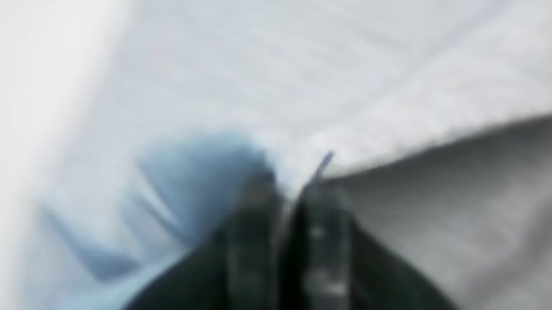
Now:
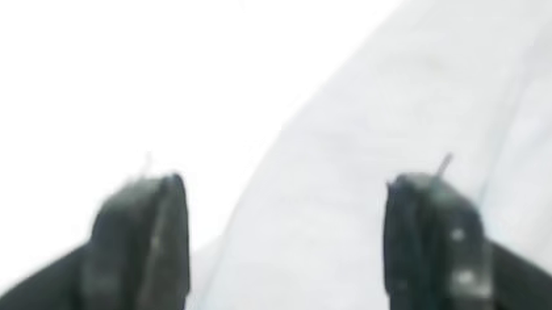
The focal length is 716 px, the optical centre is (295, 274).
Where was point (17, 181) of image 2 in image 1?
out of view
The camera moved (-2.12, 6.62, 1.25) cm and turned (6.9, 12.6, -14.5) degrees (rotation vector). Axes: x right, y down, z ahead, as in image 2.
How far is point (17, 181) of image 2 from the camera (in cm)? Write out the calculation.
In image 1: out of view, so can't triangulate
Depth by eye ≈ 24.4 cm
